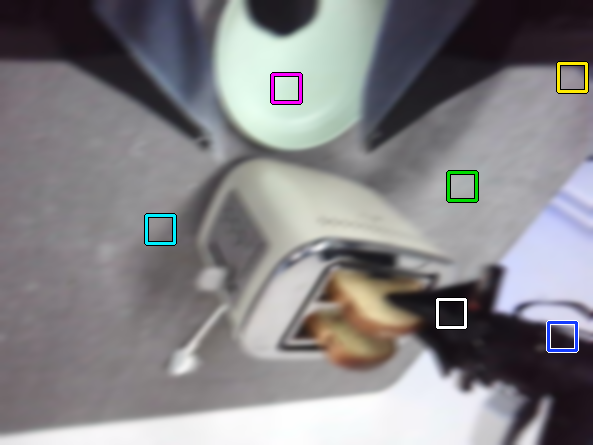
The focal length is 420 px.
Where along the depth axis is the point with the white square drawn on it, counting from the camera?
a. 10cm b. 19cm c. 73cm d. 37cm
d. 37cm
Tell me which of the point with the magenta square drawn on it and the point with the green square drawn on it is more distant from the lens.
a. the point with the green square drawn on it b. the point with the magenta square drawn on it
a. the point with the green square drawn on it
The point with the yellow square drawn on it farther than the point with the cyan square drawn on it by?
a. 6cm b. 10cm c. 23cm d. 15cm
d. 15cm
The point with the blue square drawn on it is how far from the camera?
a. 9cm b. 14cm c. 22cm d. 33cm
d. 33cm
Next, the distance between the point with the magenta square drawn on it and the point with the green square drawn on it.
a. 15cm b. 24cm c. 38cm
c. 38cm
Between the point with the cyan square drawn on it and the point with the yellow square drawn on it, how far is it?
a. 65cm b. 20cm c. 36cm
a. 65cm
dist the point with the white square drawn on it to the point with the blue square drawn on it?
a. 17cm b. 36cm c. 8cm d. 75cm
c. 8cm
